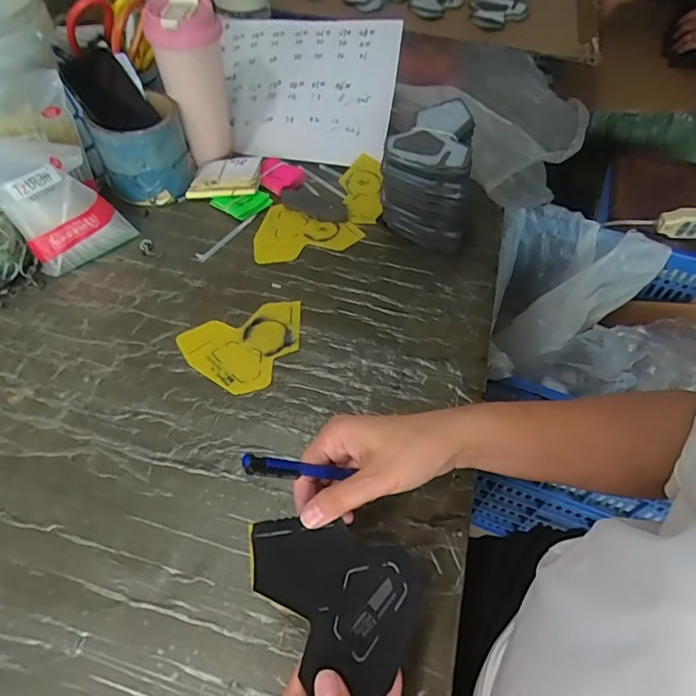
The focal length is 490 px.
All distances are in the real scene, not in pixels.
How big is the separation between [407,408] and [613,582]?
0.824ft

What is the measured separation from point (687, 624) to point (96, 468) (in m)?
0.427

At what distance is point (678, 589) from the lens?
0.197 m

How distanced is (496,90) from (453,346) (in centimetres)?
51.1

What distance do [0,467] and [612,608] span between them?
47.2 cm

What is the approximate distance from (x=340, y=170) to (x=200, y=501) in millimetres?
480

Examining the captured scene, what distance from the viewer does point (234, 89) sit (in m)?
0.725

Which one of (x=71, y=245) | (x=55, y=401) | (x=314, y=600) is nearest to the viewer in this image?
(x=314, y=600)

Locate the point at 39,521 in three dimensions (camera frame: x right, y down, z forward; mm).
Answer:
(-253, 142, 402)

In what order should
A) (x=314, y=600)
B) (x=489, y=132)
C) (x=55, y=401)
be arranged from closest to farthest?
(x=314, y=600)
(x=55, y=401)
(x=489, y=132)

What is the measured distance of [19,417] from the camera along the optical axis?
18.01 inches

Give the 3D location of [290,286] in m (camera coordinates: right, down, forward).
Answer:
(-0.066, -0.071, 0.565)

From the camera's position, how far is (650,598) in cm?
21.1

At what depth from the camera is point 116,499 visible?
41.6cm

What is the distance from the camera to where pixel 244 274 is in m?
0.575

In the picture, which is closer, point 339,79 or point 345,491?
point 345,491

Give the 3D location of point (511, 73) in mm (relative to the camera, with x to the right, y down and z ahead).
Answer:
(265, -444, 794)

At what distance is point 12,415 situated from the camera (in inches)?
18.06

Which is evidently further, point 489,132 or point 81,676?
point 489,132

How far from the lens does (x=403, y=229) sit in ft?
1.982

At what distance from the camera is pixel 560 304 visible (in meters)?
0.900

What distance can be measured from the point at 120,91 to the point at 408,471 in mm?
610
